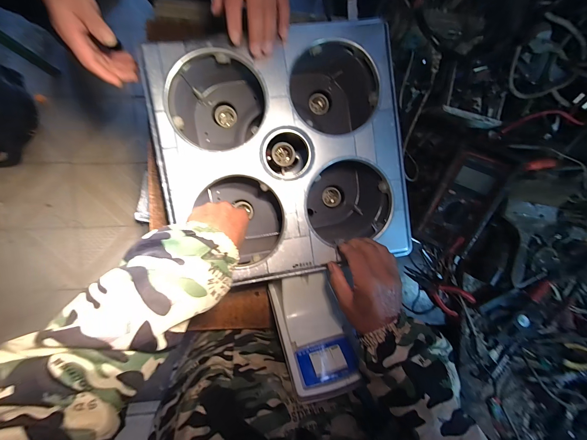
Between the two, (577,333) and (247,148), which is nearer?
(247,148)

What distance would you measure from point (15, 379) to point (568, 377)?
38.28 inches

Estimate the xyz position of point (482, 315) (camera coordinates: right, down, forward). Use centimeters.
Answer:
(41.9, 21.3, 60.0)

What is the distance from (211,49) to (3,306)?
1.632 m

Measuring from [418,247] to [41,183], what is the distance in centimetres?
154.9

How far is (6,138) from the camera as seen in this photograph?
1.123m

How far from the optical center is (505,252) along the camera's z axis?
532 mm

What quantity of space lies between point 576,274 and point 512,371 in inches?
10.28

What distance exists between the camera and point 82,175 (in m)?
1.248

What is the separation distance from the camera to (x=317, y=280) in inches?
18.33

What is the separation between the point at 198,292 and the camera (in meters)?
0.297

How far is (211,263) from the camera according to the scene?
30.4cm

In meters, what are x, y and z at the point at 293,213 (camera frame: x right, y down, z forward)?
(0.000, -0.009, 0.401)

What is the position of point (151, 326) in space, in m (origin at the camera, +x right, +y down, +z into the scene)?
(-0.138, 0.104, 0.262)

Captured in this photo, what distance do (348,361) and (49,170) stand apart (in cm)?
148.8

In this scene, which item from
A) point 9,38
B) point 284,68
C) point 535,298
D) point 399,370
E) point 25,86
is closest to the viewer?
point 399,370

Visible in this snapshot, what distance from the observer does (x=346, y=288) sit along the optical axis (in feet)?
1.222

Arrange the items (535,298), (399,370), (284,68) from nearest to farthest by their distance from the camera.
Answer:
(399,370) → (284,68) → (535,298)

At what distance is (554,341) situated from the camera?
0.592m

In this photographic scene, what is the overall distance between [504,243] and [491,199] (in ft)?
0.345

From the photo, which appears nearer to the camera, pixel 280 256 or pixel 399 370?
pixel 399 370

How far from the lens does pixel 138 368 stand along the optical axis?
276mm

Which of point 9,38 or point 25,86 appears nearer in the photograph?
point 9,38
